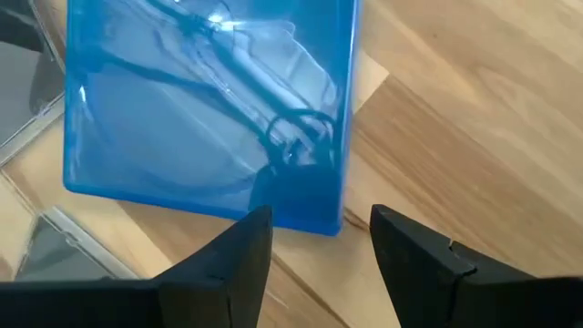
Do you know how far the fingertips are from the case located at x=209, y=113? About 0.067 m.
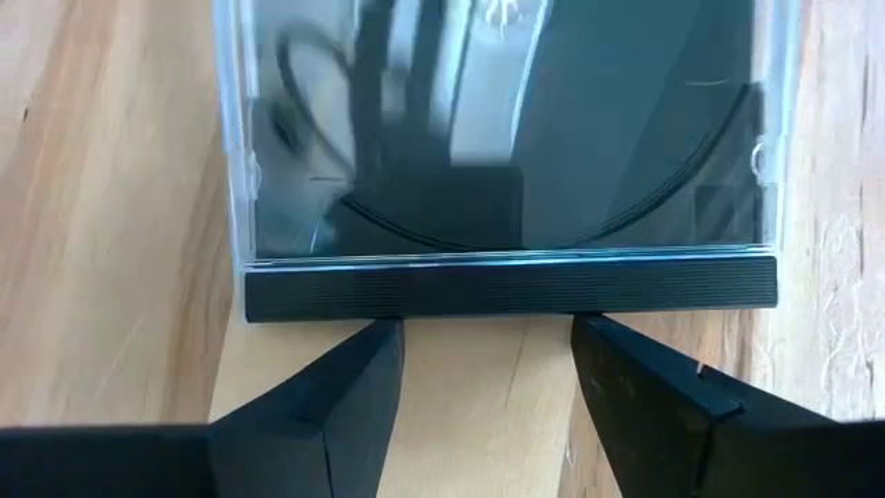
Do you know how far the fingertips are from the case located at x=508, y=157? About 0.042 m.
